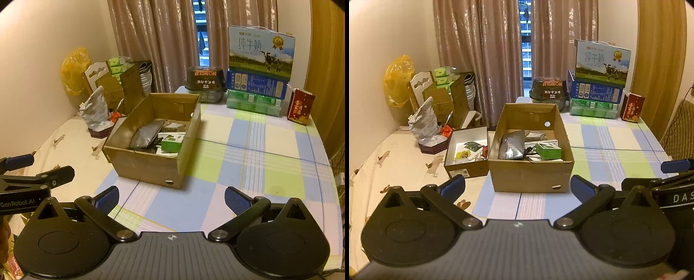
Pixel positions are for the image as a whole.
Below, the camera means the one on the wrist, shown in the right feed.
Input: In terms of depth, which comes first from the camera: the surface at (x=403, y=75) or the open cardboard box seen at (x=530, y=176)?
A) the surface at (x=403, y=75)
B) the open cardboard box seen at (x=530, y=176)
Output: B
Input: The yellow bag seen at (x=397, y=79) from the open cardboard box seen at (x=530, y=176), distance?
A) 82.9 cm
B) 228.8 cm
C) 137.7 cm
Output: C
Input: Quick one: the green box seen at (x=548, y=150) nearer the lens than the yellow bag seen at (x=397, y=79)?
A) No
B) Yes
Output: B
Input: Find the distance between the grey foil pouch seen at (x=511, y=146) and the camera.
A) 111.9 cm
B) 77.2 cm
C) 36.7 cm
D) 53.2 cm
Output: D
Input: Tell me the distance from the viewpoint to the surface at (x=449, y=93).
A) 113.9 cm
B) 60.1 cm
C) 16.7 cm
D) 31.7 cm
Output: A
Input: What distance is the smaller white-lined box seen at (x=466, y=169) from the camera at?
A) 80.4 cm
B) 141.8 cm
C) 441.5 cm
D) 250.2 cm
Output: A
